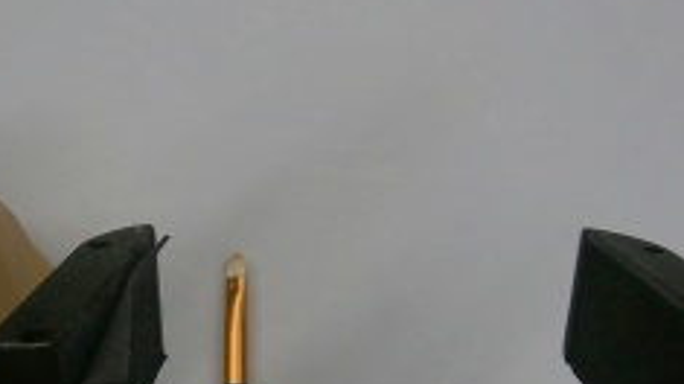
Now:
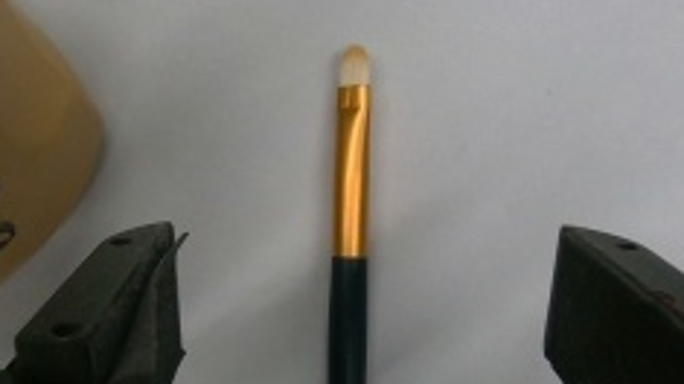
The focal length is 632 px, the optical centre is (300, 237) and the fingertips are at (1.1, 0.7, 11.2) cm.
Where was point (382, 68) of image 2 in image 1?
[253, 267]
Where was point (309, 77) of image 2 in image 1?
[208, 274]
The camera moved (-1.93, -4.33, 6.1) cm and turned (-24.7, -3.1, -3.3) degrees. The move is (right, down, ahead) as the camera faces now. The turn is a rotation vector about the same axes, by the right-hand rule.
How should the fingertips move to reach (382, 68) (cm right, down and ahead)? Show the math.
In image 1: (253, 267)
Lens distortion: small
With the camera's turn undone = (253, 267) rotated by (24.7, 3.1, 3.3) degrees = (292, -20)
Shift in x = 292 - 382 = -90 px
Pixels from centre = 292 - 300 = -8 px
Depth = (focal length × move right - pixels from centre × move ahead) / shift = (632 × (-1.93) - (-8) × 6.1) / (-90) = (-1219.76 - (-48.8)) / (-90) = -1170.96 / (-90) = 13.0 cm
Right of the camera = (x - centre x) × depth / focal length = (382 - 300) × 13.0 / 632 = 1.7 cm
Down from the camera = (y - centre y) × depth / focal length = (68 - 237) × 13.0 / 632 = -3.5 cm
Offset = (right, down, depth) - fingertips = (1.7, -3.5, 13.0) - (1.1, 0.7, 11.2) = (0.6, -4.2, 1.8) cm
Between the fingers? no
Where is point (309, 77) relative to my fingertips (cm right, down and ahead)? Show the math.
In image 1: (208, 274)
Lens distortion: small
With the camera's turn undone = (208, 274) rotated by (24.7, 3.1, 3.3) degrees = (244, -14)
Shift in y = -14 - 77 = -91 px
Pixels from centre = -14 - 237 = -251 px
Depth = (focal length × move down - pixels from centre × move ahead) / shift = (632 × (-4.33) - (-251) × 6.1) / (-91) = (-2736.56 - (-1531.1)) / (-91) = -1205.46 / (-91) = 13.2 cm
Right of the camera = (x - centre x) × depth / focal length = (309 - 300) × 13.2 / 632 = 0.2 cm
Down from the camera = (y - centre y) × depth / focal length = (77 - 237) × 13.2 / 632 = -3.3 cm
Offset = (right, down, depth) - fingertips = (0.2, -3.3, 13.2) - (1.1, 0.7, 11.2) = (-0.9, -4.0, 2.0) cm
Between the fingers? no
